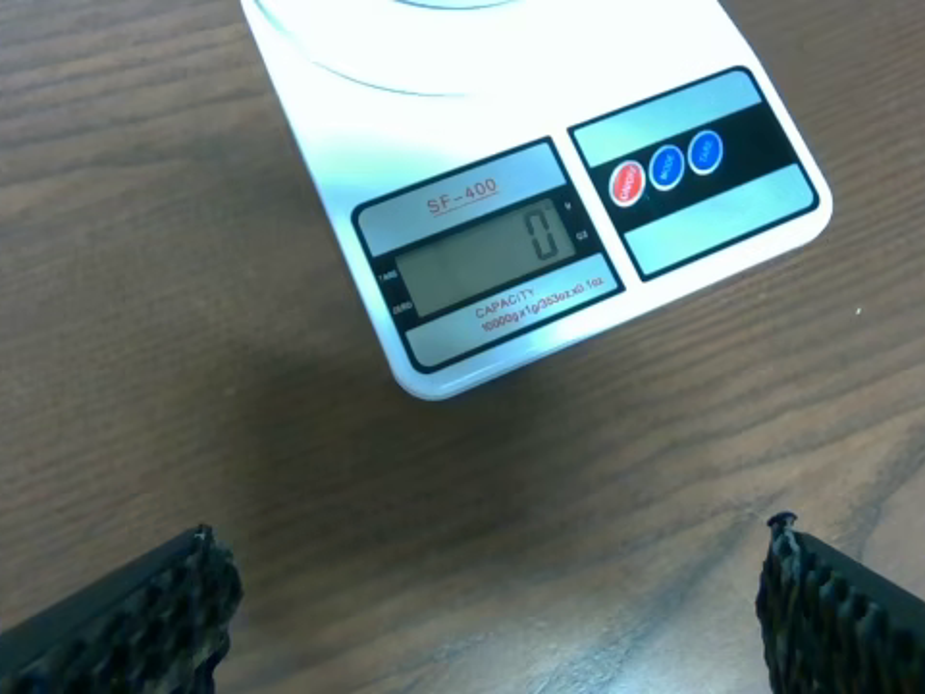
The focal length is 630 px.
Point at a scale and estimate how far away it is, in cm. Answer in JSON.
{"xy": [561, 164], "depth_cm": 19.7}
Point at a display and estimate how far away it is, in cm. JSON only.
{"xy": [515, 243], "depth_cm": 19.1}
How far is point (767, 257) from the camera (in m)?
0.197
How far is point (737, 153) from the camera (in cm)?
20.3
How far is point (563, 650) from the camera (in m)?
0.173
